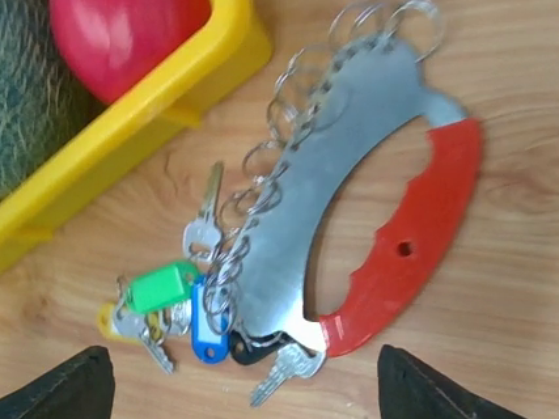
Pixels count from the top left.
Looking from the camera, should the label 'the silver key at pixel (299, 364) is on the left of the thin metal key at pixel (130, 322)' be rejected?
yes
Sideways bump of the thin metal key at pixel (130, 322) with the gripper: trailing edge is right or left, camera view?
right
